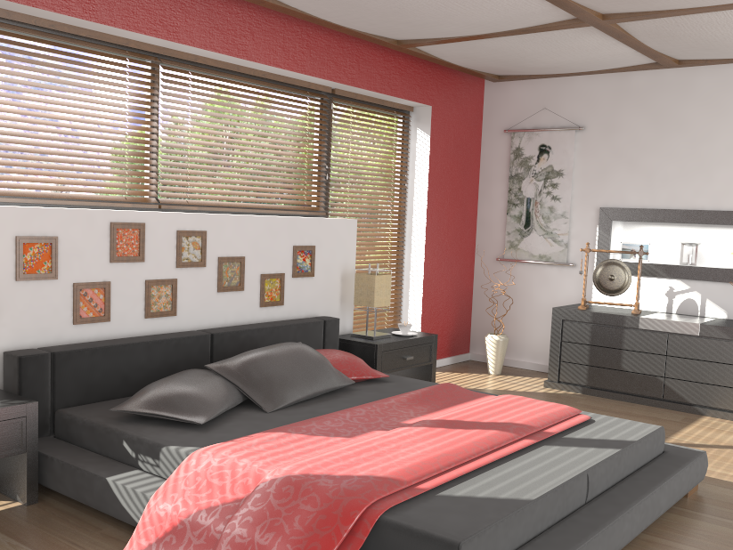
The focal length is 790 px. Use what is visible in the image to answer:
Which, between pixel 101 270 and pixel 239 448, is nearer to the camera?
pixel 239 448

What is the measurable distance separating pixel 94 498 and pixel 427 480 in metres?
1.31

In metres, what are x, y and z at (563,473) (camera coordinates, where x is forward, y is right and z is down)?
(2.90, 0.73, 0.73)

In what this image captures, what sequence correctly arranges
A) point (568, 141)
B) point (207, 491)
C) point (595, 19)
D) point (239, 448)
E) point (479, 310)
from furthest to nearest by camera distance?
point (479, 310) > point (568, 141) > point (595, 19) > point (239, 448) > point (207, 491)

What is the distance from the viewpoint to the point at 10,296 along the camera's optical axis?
3.50 metres

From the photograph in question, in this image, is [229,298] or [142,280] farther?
[229,298]

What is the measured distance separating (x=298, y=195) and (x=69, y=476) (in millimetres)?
2772

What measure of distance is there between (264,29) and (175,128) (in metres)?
0.83

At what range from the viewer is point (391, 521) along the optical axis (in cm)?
237

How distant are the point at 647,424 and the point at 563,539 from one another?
4.21ft

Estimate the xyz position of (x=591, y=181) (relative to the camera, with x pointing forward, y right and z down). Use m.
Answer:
(6.25, 1.78, -0.74)

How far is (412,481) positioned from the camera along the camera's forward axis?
8.62 feet

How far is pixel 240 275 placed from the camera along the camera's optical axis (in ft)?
15.0

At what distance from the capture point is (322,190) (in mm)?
5577

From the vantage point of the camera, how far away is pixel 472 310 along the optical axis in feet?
22.8

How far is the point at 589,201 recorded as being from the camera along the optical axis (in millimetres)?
6271

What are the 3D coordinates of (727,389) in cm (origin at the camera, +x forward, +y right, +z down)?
(515, 236, 75)

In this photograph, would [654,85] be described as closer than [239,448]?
No

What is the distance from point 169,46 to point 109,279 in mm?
1358

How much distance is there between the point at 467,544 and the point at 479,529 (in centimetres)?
10

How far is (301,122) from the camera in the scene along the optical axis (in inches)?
210

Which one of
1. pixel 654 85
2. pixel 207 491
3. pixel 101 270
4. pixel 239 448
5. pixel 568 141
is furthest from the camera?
pixel 568 141

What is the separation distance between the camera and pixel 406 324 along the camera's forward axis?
5380 mm
